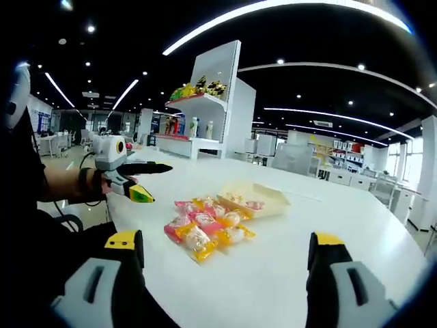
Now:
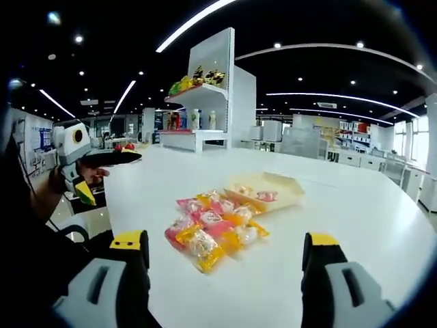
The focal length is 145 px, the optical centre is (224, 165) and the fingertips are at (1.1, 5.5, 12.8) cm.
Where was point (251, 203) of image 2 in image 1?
[240, 209]
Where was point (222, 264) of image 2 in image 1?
[214, 257]
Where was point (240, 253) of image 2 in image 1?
[229, 250]
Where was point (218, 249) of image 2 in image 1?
[211, 244]
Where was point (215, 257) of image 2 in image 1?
[208, 250]
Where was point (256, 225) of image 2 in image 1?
[243, 228]
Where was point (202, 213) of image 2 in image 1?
[197, 214]
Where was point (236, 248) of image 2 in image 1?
[226, 245]
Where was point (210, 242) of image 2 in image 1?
[204, 238]
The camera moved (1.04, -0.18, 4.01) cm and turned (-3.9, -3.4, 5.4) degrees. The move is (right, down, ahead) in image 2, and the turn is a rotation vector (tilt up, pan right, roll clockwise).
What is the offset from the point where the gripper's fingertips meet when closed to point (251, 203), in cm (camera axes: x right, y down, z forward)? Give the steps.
In image 1: (240, 209)
Lens distortion: small
With the camera's turn undone = (240, 209) rotated by (3.9, 3.4, -5.4) degrees = (252, 197)
Disparity in y = 197 - 203 = -6 px, too small to triangulate
Estimated depth: about 27.7 cm
Right of the camera: about 5.3 cm
Down from the camera: about 7.6 cm
Offset = (right, down, depth) - fingertips = (5.3, 7.6, 27.7) - (1.1, 5.5, 12.8) = (4.2, 2.1, 14.9) cm
Is that point where the fingertips would close? no
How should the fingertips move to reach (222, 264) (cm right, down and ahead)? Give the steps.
In image 1: (214, 257)
Lens distortion: too large to triangulate
Estimated depth: about 15.4 cm
Right of the camera: about -0.3 cm
Down from the camera: about 12.8 cm
Offset = (right, down, depth) - fingertips = (-0.3, 12.8, 15.4) - (1.1, 5.5, 12.8) = (-1.4, 7.3, 2.6) cm
Is that point where the fingertips would close? no
